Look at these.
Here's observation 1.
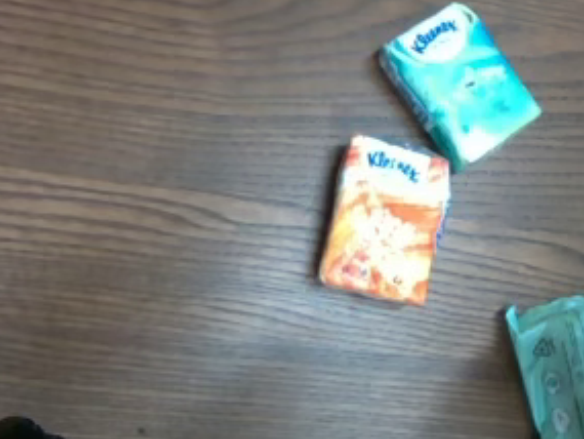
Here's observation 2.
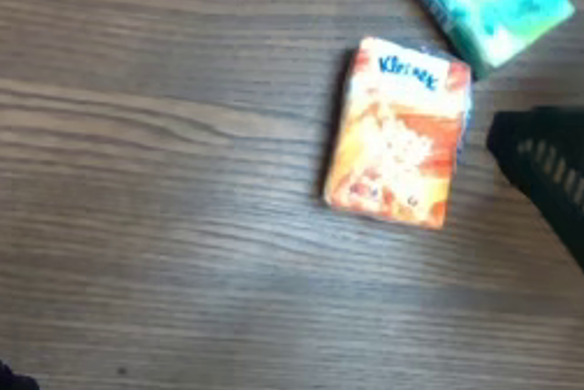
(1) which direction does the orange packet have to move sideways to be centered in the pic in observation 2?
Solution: left
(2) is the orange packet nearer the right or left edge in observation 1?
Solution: right
